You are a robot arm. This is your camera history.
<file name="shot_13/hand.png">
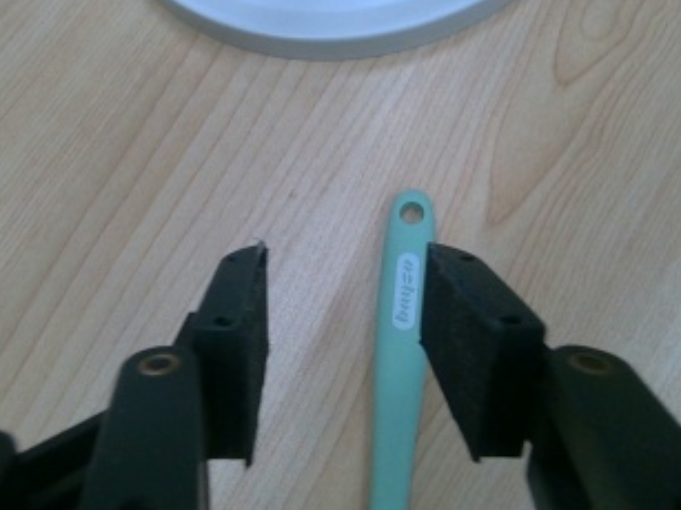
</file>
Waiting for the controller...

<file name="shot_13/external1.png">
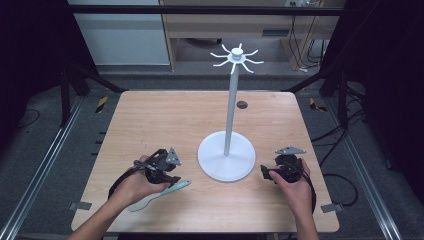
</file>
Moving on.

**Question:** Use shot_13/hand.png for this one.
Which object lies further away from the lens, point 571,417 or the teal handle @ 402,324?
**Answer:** the teal handle @ 402,324

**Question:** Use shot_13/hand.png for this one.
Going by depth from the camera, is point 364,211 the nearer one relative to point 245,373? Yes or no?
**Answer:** no

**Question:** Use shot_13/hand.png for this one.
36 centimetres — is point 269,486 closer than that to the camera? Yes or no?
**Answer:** yes

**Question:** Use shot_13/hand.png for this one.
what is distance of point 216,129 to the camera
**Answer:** 17.9 centimetres

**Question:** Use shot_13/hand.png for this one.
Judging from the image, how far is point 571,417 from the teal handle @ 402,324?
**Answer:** 9.2 centimetres

